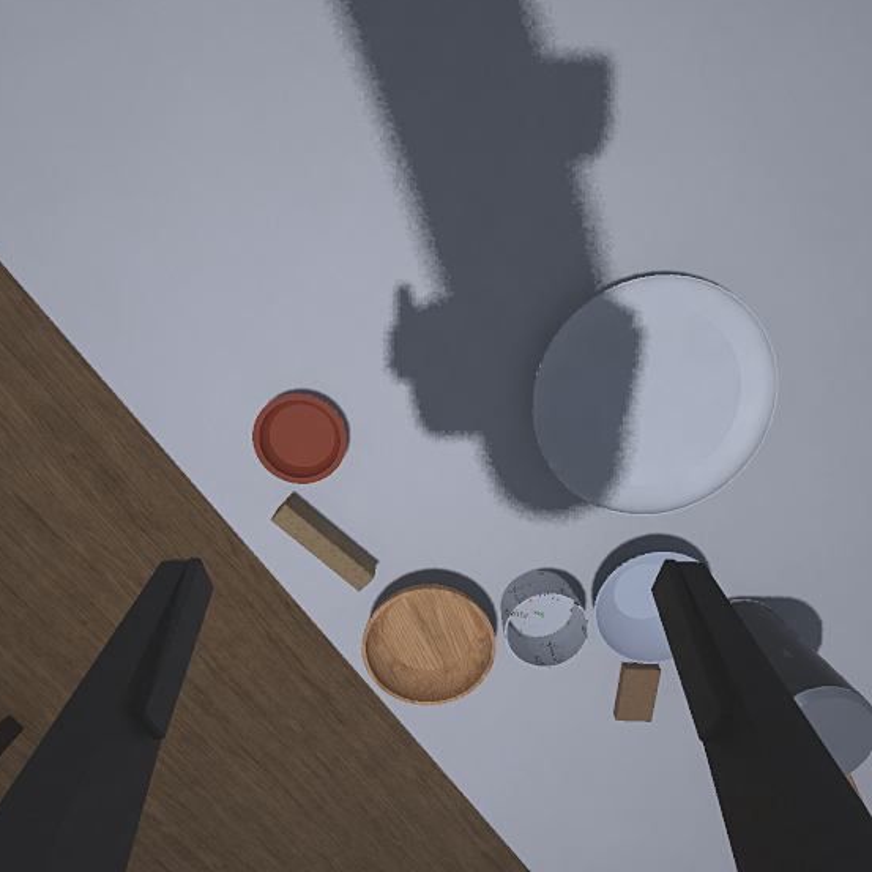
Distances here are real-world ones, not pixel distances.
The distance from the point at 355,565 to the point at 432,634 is 9.2cm.
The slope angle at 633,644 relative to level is 50°.
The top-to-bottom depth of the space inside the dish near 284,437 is 0.9cm.
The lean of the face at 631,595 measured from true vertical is 90°.
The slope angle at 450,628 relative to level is 0°.
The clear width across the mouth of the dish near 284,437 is 5.8cm.
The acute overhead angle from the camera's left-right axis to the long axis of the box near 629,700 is 86°.
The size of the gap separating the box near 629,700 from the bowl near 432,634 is 11.4cm.
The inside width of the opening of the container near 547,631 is 6.0cm.
